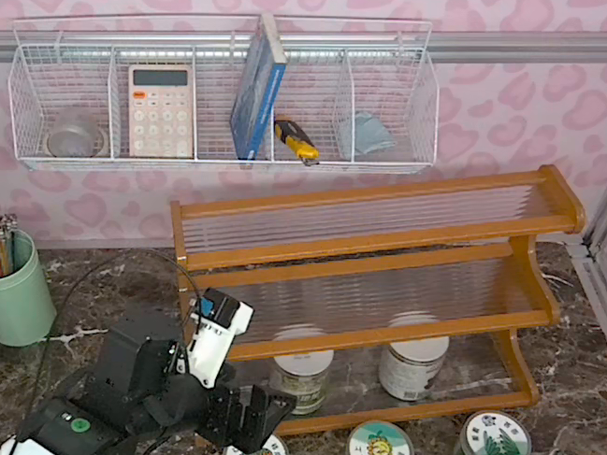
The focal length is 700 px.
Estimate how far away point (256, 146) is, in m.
0.945
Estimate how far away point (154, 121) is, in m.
0.962
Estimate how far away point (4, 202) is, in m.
1.207
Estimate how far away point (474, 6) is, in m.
0.957
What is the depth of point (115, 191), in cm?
118.7
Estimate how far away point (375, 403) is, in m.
1.028
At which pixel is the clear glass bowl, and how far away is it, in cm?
(72, 140), 97.2 cm
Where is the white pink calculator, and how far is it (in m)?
(163, 121), 0.961 m
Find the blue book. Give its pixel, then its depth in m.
(263, 78), 0.873 m
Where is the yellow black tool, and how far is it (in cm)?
(297, 142), 94.8 cm
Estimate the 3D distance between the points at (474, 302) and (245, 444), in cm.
61.2
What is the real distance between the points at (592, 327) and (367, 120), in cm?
49.0
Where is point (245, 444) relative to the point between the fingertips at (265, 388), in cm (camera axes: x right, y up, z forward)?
-2.4, -4.4, -8.8
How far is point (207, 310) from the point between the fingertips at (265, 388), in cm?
14.3
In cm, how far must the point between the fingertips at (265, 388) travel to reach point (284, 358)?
16.2
